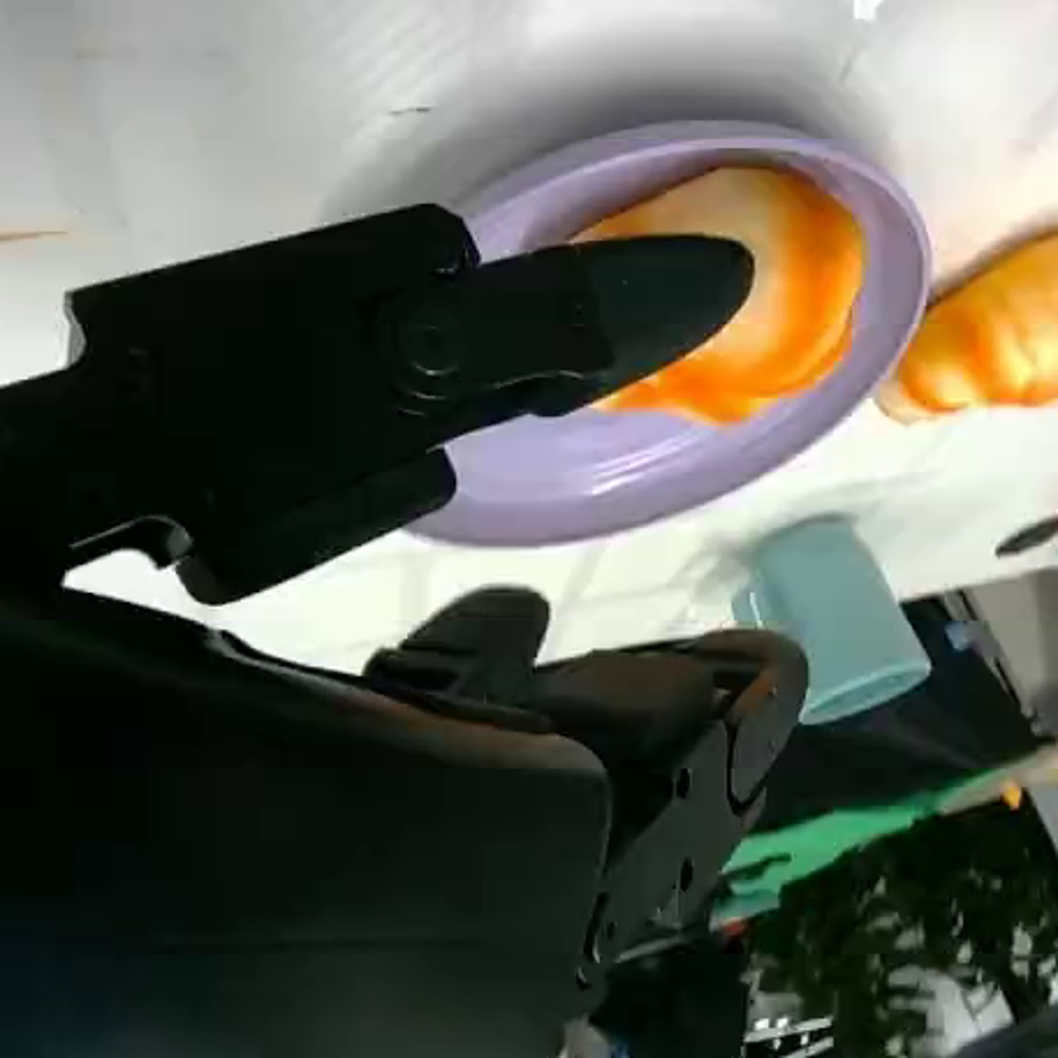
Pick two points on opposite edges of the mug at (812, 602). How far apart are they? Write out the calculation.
Physical size ≈ 11.1 cm
Edge pixels: (774, 532), (870, 707)
Size in the image = √((870 − 774)² + (707 − 532)²) = 200 px
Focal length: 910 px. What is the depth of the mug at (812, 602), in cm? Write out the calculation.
Depth = focal length × physical size ÷ size in the image = 910 × 11.1 ÷ 200 = 50.5 cm
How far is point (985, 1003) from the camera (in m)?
3.79
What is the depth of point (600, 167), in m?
0.20
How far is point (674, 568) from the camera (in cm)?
49.7
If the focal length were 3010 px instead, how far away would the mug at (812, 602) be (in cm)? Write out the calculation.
Depth = focal length × physical size ÷ size in the image = 3010 × 11.1 ÷ 200 = 167.1 cm
